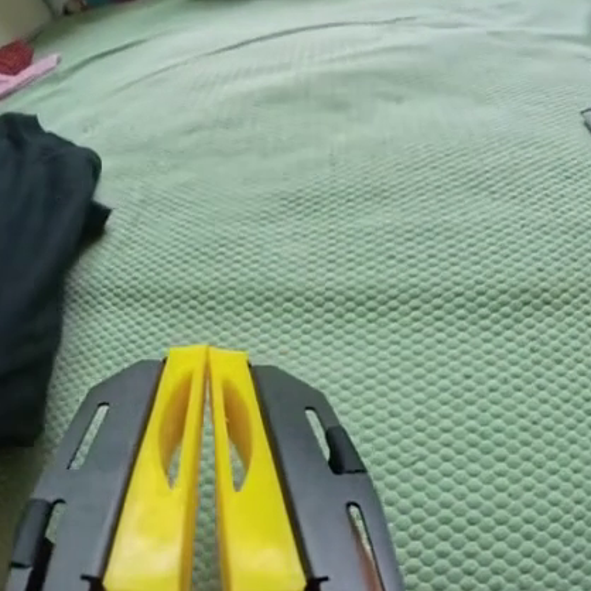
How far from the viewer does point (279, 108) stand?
1.326ft

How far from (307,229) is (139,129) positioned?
28.4cm

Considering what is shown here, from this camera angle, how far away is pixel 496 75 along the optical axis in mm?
400

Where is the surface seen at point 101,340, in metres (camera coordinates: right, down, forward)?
(-0.135, 0.028, 0.252)

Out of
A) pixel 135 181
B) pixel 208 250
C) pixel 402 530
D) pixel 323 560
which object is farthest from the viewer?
pixel 135 181

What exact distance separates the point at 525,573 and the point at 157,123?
1.689 feet

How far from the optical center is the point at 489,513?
0.159m

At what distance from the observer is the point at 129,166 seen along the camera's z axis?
15.01 inches

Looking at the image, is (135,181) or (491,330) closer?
(491,330)

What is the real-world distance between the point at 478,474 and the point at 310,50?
537 millimetres

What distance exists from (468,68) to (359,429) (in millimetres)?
438

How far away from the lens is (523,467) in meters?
0.168

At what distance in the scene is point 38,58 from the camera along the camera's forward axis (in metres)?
0.967

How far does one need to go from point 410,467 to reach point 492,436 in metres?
0.046

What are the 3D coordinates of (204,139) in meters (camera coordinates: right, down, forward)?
(-0.088, -0.163, 0.387)

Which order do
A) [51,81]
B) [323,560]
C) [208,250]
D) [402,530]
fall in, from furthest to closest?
[51,81]
[208,250]
[402,530]
[323,560]

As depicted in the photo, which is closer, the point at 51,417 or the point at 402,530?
the point at 402,530

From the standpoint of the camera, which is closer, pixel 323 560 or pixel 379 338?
pixel 323 560

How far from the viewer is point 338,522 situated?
0.066m

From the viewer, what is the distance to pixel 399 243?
10.43 inches

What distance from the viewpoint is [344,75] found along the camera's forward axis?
0.429 m

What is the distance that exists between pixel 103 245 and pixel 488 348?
0.294 meters

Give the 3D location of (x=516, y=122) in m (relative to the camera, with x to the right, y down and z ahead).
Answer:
(0.213, -0.167, 0.337)
